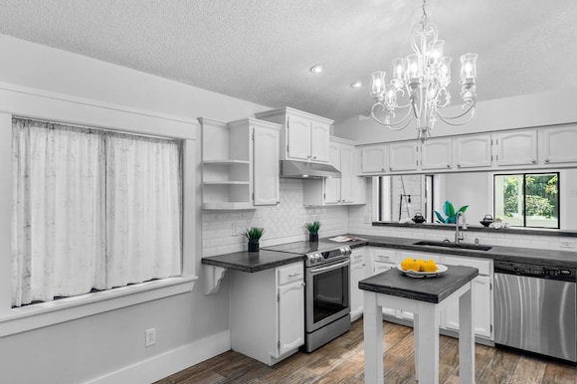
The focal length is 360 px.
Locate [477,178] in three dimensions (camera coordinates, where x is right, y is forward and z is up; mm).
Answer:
(2404, 4633, 171)

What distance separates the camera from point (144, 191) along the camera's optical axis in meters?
3.01

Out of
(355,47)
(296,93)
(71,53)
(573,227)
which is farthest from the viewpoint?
(573,227)

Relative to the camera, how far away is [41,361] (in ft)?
7.98

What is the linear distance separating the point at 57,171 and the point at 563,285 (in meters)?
4.22

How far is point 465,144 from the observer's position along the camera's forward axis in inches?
165

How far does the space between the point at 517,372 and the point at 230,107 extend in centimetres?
358

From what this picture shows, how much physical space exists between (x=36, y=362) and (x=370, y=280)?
2319 millimetres

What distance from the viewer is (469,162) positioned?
13.6 ft

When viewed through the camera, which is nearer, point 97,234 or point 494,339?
point 97,234

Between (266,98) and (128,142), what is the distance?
5.33ft

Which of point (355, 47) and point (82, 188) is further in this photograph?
point (355, 47)

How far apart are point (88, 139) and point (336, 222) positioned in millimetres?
3378

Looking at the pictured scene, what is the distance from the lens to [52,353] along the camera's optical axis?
97.5 inches

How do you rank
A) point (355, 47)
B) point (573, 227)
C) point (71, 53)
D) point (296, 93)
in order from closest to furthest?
point (71, 53)
point (355, 47)
point (296, 93)
point (573, 227)

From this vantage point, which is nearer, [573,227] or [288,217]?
[288,217]

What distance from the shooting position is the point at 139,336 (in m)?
2.95

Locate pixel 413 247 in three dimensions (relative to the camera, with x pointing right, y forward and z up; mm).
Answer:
(1412, 4104, -625)

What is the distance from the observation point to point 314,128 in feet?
13.7

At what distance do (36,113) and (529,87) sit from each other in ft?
14.5

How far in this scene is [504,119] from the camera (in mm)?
3935

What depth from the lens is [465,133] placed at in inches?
164

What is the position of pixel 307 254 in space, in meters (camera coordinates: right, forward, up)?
(0.19, 3.55, -0.61)
